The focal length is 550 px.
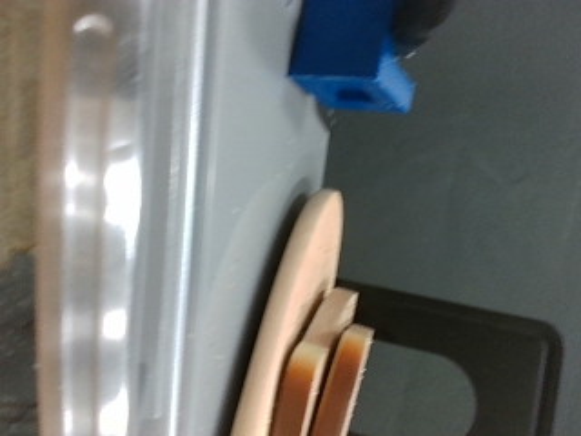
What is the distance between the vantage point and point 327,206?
0.271 meters

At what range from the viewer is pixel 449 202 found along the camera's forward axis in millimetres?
466

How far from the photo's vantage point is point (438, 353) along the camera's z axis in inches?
12.99

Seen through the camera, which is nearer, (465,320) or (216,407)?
(216,407)

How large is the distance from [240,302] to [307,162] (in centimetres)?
9.7

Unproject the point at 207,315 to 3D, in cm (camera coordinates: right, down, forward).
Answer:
(-3.2, 3.5, 19.4)

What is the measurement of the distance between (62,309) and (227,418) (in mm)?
138

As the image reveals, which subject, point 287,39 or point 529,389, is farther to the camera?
point 529,389

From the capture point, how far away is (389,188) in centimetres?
47.9

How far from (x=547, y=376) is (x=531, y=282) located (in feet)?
0.529

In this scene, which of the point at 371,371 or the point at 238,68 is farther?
the point at 371,371

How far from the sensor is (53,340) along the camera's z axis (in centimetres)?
11.9

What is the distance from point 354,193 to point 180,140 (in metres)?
0.340

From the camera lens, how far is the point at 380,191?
18.99 inches

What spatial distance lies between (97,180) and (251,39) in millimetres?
92

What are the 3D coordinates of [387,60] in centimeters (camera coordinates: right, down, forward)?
(3.3, -5.8, 20.9)

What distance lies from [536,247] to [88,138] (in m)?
0.419

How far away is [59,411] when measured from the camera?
124 millimetres

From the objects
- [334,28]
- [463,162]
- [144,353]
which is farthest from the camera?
[463,162]

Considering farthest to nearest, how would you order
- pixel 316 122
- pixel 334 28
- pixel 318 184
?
pixel 318 184, pixel 316 122, pixel 334 28

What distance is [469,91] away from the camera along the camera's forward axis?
446 millimetres

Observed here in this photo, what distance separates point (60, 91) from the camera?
108 millimetres

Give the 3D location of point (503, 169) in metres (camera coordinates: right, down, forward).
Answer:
(0.164, -0.037, 0.447)
